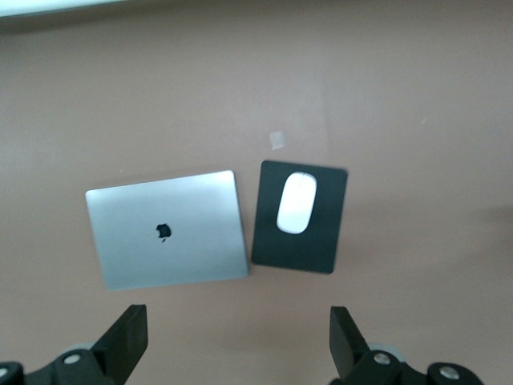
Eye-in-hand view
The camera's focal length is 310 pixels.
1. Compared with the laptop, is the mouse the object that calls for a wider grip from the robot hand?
No
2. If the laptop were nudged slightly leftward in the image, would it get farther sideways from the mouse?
Yes
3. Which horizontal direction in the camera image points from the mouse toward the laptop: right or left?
Left
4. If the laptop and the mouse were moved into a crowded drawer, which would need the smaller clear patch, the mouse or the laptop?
The mouse
